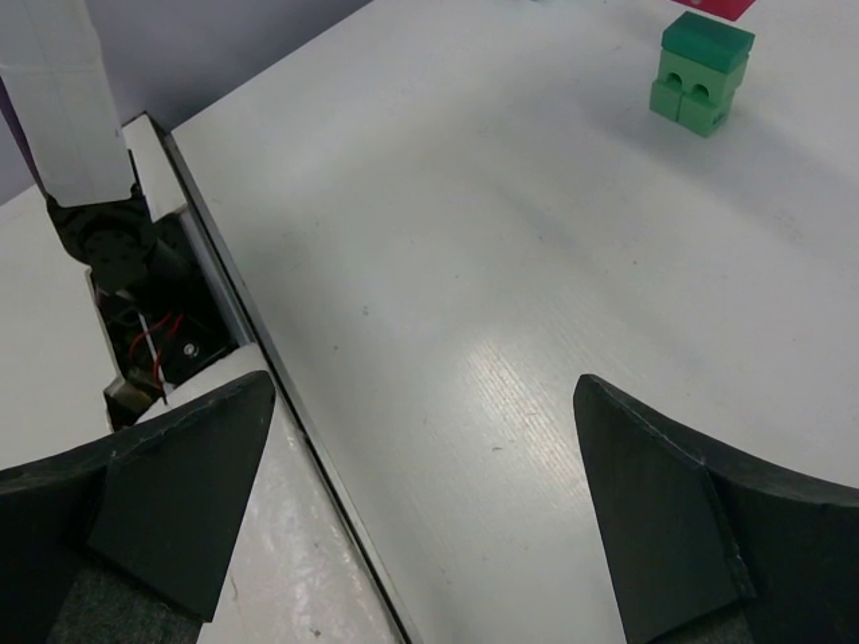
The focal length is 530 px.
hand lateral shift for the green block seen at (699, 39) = Right by 20.1 cm
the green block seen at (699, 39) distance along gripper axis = 33.8 cm
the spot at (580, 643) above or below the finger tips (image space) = Below
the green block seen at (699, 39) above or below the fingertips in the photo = Above
